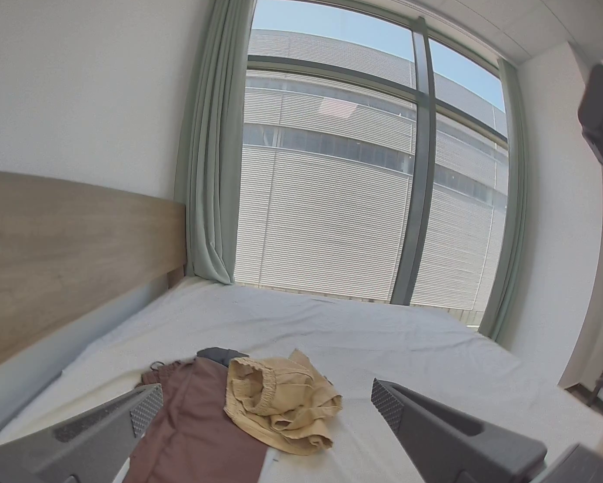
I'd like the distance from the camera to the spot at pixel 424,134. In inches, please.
about 64.1 inches
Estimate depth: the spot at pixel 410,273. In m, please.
about 1.619 metres
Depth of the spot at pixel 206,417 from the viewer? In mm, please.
about 316 millimetres
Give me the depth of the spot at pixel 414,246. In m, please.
about 1.634 metres
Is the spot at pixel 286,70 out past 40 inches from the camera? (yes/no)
yes
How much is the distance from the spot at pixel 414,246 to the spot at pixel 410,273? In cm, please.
about 20.6 centimetres
